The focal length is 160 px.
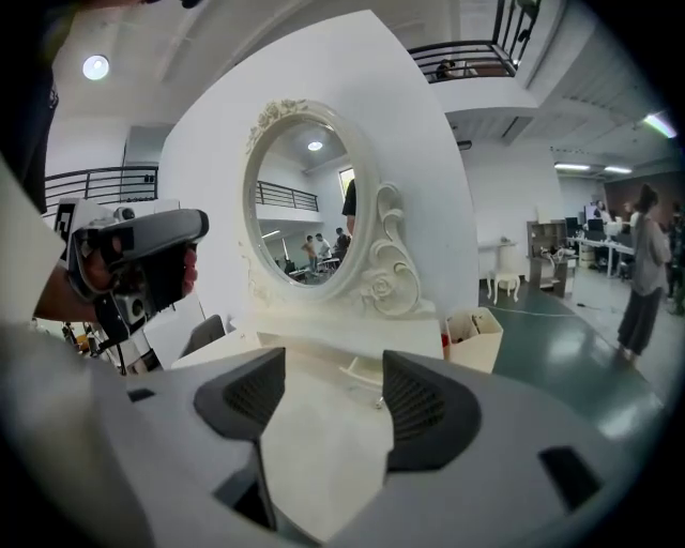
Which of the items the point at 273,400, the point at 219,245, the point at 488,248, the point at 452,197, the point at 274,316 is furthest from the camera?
the point at 488,248

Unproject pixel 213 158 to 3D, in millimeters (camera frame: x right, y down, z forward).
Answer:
(-735, -665, 683)

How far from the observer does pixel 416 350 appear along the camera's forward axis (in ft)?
0.88

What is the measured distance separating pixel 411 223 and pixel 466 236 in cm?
12.9

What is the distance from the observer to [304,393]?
12.83 inches

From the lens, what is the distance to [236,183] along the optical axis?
558mm

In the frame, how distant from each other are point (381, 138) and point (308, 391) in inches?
24.64

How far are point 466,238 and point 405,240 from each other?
14.2 centimetres

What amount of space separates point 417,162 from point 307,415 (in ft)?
1.96

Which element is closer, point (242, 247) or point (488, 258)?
point (242, 247)

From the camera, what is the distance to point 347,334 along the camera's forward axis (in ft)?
1.25

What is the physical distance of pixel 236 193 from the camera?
57.0 centimetres

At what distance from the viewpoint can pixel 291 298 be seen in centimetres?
55.0

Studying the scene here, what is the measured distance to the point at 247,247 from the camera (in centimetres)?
58.9

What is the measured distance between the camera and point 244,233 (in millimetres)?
578

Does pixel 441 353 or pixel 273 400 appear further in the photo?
pixel 441 353

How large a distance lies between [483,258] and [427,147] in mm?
2990

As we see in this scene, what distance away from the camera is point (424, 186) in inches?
12.20

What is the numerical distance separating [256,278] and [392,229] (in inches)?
21.90

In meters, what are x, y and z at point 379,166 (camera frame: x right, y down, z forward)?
(0.093, -0.247, 0.331)

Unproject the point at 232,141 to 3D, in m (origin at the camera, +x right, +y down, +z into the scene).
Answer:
(-0.519, -0.638, 0.572)

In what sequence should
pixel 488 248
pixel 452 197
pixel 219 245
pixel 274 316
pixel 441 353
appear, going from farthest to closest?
pixel 488 248 > pixel 219 245 > pixel 274 316 > pixel 452 197 > pixel 441 353

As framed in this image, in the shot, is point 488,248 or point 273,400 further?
point 488,248
